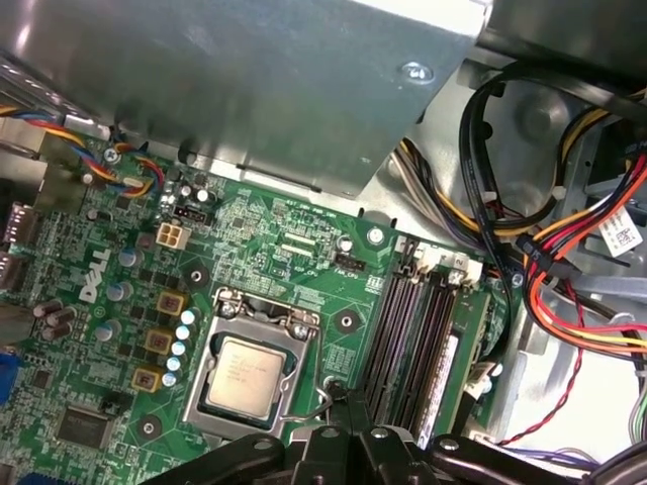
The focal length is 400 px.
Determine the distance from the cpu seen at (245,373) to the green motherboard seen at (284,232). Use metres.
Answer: approximately 0.069 m
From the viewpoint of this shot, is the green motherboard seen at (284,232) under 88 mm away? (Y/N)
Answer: N
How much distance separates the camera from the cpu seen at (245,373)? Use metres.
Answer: approximately 0.186 m
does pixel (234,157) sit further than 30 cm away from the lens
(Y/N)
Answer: N
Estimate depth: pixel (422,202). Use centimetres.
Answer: approximately 19.4 cm
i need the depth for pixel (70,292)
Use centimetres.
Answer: approximately 19.1 cm
